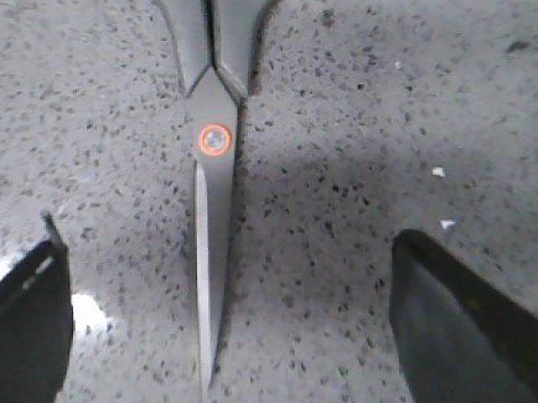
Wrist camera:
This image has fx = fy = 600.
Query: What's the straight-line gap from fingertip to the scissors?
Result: roughly 4.1 inches
